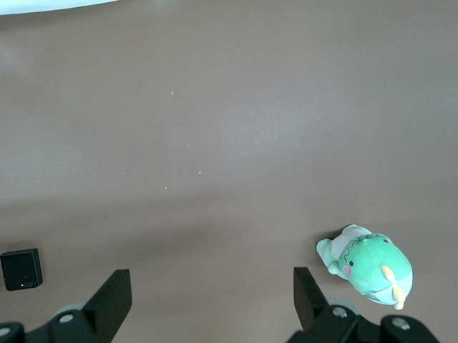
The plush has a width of 98 mm.
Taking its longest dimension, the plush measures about 152 mm.
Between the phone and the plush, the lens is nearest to the plush.
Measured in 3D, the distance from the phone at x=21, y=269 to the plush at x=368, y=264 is 695 mm.
